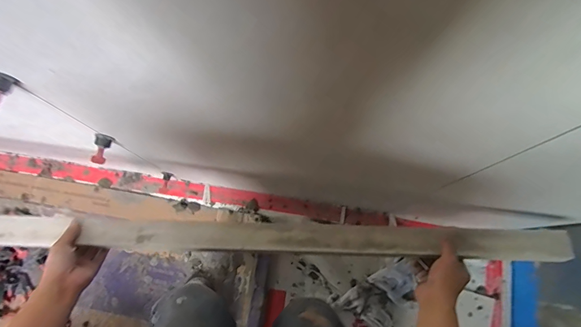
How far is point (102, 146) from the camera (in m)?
0.620
